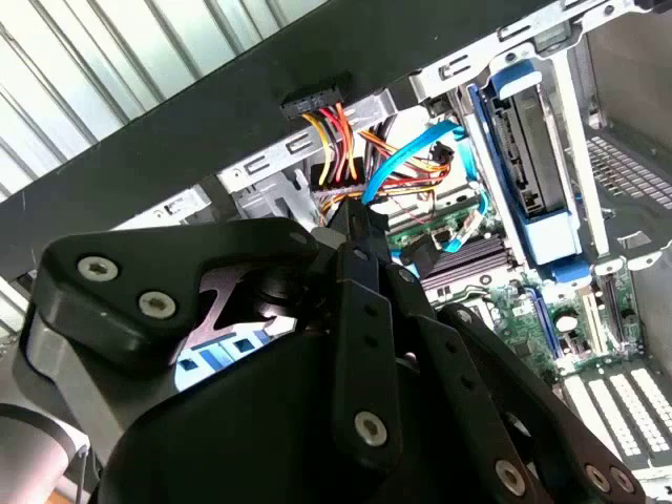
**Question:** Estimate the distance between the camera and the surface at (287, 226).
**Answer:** approx. 0.111 m

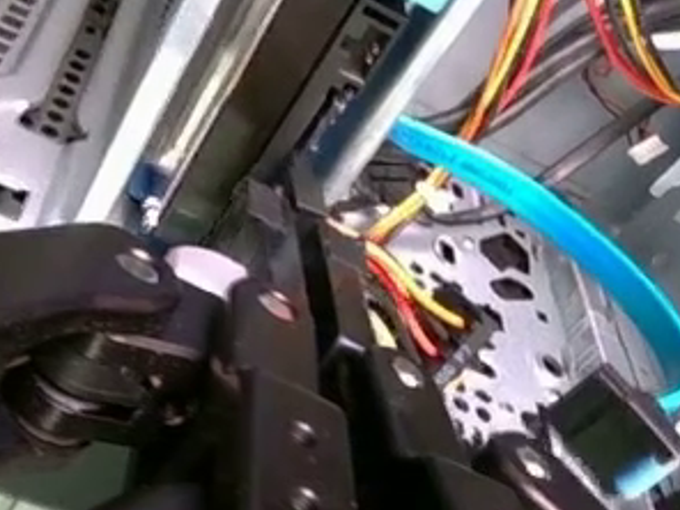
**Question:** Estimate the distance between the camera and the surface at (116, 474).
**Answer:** approx. 0.183 m

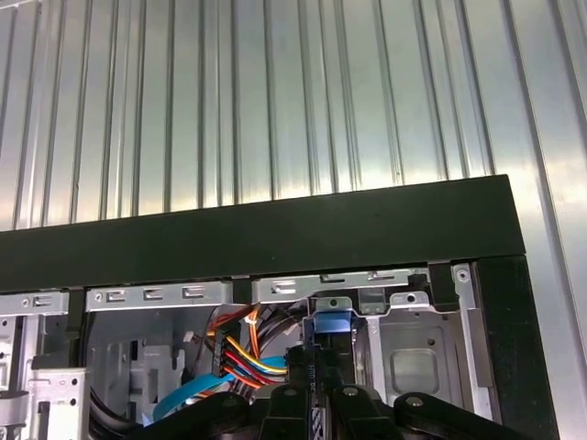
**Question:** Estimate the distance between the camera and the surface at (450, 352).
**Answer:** approx. 0.297 m

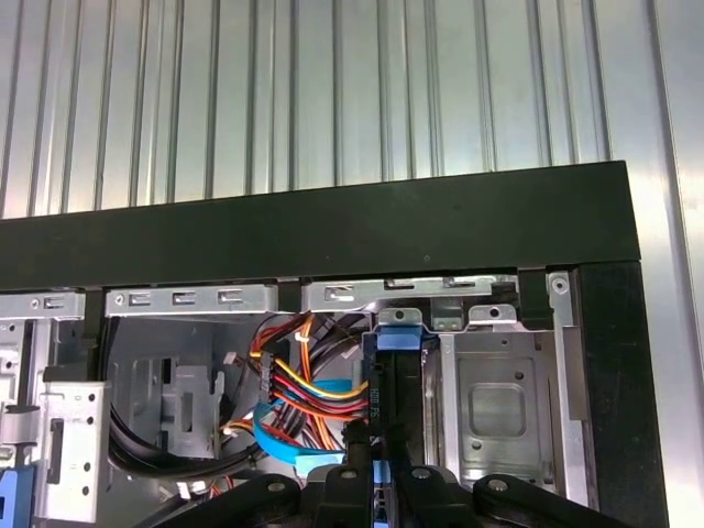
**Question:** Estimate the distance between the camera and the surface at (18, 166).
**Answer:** approx. 0.441 m

